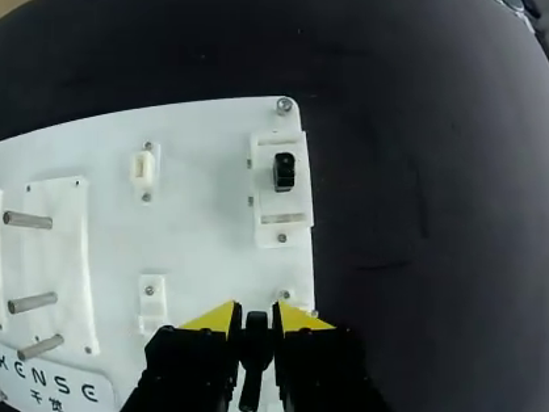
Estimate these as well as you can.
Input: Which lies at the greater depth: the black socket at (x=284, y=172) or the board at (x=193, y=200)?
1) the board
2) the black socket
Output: 1) the board
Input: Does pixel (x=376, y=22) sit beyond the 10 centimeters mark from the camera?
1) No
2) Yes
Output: 2) Yes
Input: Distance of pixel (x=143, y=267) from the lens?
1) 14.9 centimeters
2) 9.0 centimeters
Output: 1) 14.9 centimeters
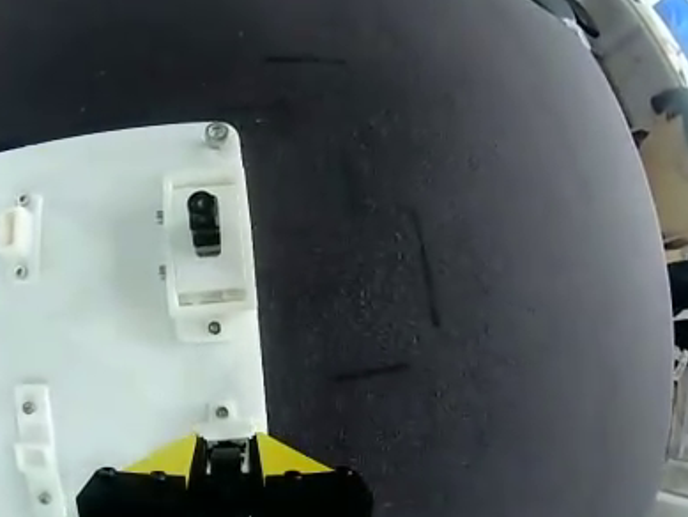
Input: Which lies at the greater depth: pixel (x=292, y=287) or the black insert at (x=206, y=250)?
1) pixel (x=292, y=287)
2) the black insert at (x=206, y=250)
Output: 1) pixel (x=292, y=287)
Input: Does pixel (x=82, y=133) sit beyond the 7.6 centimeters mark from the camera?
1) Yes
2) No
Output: 1) Yes
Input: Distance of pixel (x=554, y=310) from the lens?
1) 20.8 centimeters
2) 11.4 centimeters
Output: 1) 20.8 centimeters
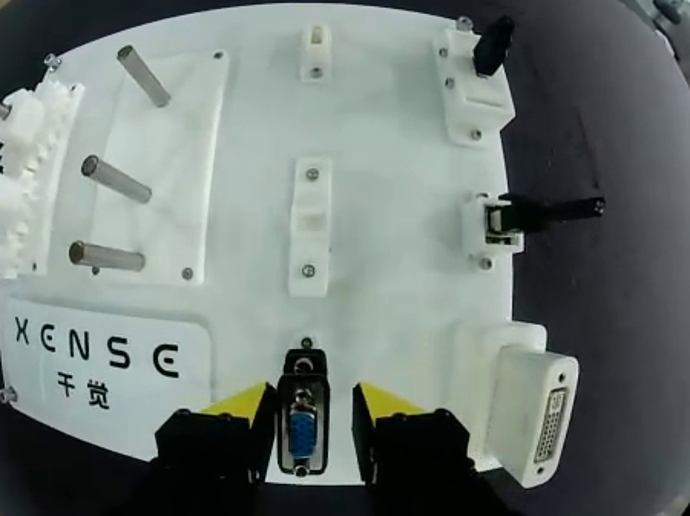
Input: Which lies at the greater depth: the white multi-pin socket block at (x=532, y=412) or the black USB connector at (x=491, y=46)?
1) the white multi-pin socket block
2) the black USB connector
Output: 2) the black USB connector
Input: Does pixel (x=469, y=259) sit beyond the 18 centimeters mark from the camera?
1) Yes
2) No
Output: 2) No
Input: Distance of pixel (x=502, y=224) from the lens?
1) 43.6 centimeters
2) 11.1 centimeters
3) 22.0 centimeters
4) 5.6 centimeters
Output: 2) 11.1 centimeters
